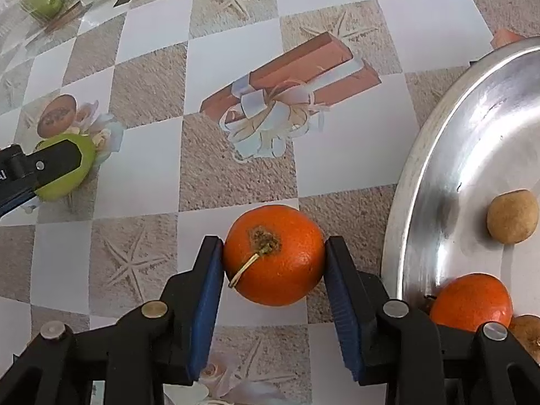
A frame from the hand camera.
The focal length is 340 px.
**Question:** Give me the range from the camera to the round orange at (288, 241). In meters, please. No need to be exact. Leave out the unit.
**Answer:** 0.11

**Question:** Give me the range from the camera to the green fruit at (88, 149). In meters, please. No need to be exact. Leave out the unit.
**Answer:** 0.21

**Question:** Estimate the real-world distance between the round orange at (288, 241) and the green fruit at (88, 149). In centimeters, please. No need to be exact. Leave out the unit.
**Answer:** 17

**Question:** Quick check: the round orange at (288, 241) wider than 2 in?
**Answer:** no

